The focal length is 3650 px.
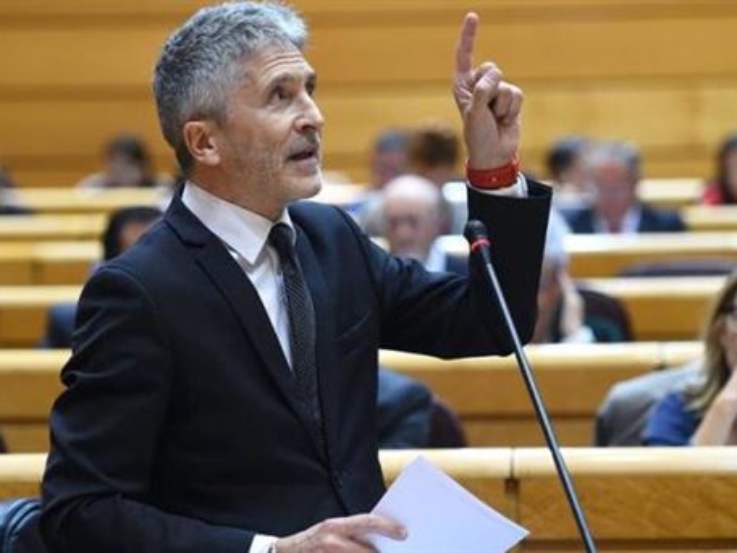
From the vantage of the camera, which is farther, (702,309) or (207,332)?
(702,309)

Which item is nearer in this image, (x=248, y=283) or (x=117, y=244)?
(x=248, y=283)

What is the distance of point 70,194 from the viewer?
64.7ft

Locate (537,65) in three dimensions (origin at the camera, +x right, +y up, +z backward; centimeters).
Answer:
(104, 130, -2248)

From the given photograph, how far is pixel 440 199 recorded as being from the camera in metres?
14.4

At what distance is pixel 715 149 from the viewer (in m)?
22.6

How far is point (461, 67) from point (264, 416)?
493mm

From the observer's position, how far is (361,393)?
14.9ft

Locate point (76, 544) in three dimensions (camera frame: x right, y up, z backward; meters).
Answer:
(-0.33, -0.31, -4.18)

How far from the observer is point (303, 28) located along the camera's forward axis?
176 inches

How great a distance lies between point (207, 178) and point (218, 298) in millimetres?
190

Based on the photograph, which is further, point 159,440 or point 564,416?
point 564,416

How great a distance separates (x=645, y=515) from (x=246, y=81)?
1983 mm

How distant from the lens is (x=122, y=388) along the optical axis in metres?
4.17

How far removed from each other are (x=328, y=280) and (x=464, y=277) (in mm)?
224

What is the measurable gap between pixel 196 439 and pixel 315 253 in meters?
0.42

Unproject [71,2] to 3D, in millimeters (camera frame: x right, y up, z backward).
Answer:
(-1843, 1702, -22676)

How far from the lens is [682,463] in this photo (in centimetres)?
611

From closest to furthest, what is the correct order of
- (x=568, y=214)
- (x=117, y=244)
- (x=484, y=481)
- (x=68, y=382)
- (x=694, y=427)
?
(x=68, y=382), (x=484, y=481), (x=694, y=427), (x=117, y=244), (x=568, y=214)

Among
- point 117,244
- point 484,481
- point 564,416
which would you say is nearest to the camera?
point 484,481

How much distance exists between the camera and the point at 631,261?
13796 mm

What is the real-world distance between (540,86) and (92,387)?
18450 millimetres

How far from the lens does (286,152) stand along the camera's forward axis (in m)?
4.34
